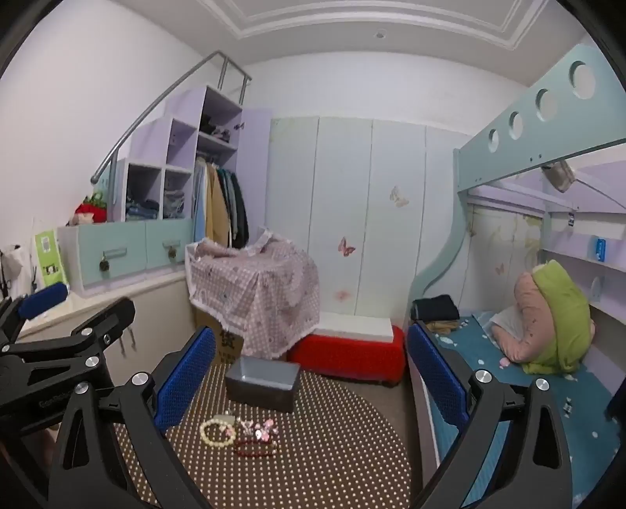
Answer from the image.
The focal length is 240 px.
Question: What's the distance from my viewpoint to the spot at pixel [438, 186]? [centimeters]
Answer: about 147.7 centimeters

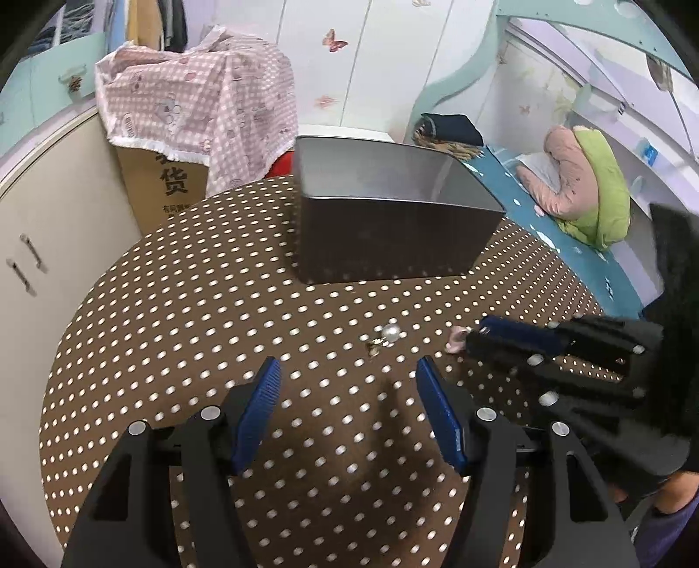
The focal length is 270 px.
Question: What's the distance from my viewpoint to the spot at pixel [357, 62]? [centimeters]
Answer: about 99.1 centimeters

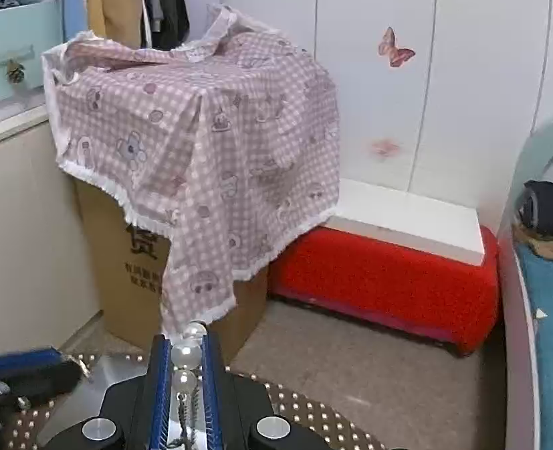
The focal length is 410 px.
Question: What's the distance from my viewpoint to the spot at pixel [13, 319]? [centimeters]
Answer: about 91.2 centimeters

